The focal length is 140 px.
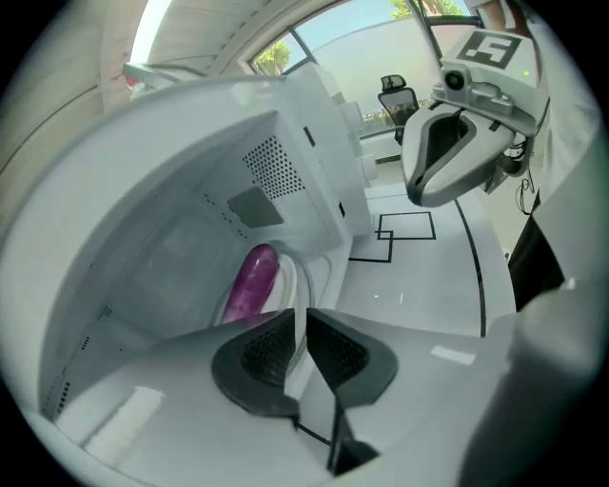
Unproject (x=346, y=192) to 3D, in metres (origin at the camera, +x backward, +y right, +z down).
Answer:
(-0.177, 0.057, -0.064)

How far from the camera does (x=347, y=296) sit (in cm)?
18.4

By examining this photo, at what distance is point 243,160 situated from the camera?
14.1 centimetres

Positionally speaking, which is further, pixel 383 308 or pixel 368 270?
pixel 368 270

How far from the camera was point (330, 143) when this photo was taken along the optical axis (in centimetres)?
13.9

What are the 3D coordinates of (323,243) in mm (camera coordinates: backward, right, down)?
(-202, 28, 2)

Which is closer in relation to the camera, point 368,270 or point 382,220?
point 368,270

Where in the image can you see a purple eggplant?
[252, 281]

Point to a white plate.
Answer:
(283, 286)

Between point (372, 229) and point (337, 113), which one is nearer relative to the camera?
point (337, 113)

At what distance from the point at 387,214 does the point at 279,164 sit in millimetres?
215

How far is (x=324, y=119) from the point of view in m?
0.122

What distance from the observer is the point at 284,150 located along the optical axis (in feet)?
0.404

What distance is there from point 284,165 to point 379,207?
21.6cm

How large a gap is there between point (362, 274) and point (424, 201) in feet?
0.451

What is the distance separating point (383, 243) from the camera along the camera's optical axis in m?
0.213

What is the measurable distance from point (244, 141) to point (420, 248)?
0.855 ft

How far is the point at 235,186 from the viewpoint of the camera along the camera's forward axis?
177 mm

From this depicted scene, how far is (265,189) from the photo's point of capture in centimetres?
16.7
